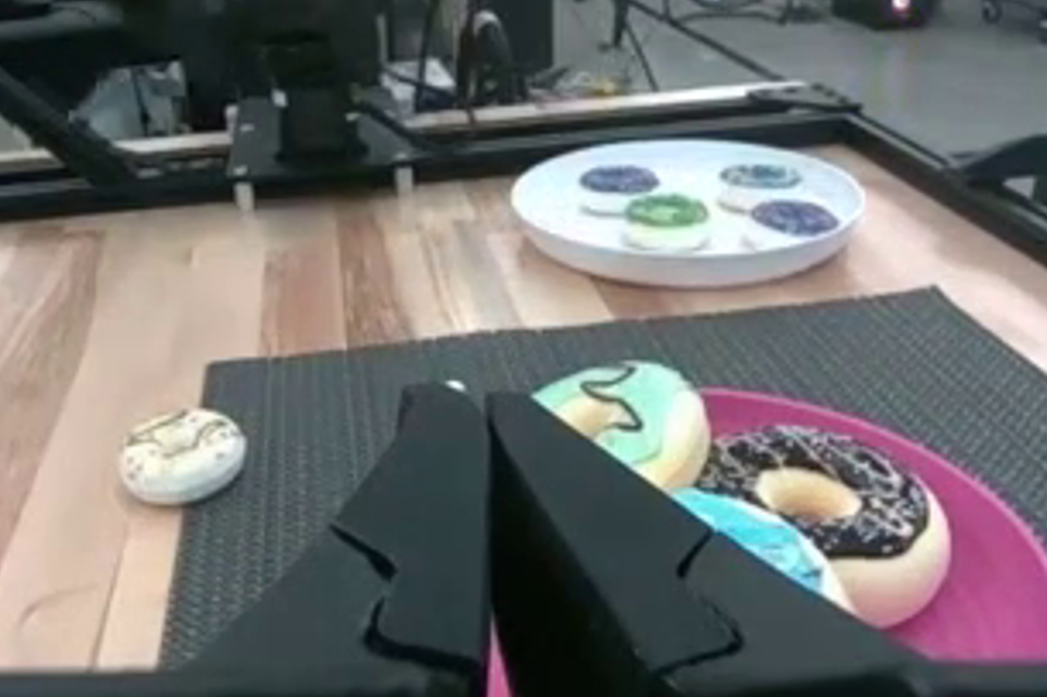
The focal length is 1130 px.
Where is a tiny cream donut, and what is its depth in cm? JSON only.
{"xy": [183, 451], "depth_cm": 43.0}
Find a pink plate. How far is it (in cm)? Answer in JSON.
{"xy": [1000, 612], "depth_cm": 31.3}
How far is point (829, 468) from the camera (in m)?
0.36
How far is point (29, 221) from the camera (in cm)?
75.1
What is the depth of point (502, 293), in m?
0.58
